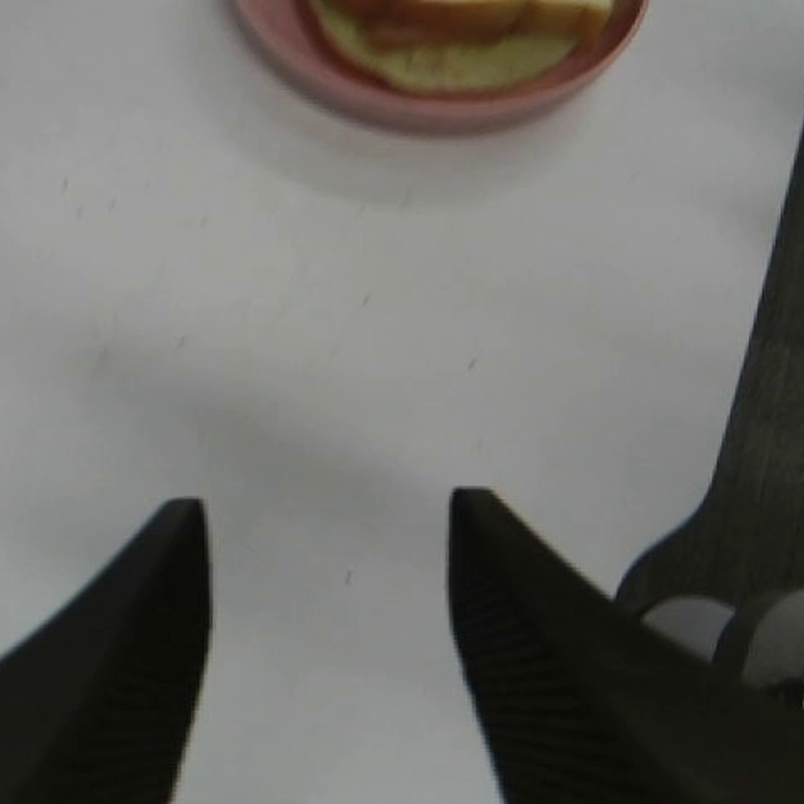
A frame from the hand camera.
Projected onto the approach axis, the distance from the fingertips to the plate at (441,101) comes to 0.284 m.
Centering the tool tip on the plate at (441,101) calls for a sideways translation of 0.054 m right.
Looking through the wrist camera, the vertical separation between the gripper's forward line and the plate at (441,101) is 0.051 m up.
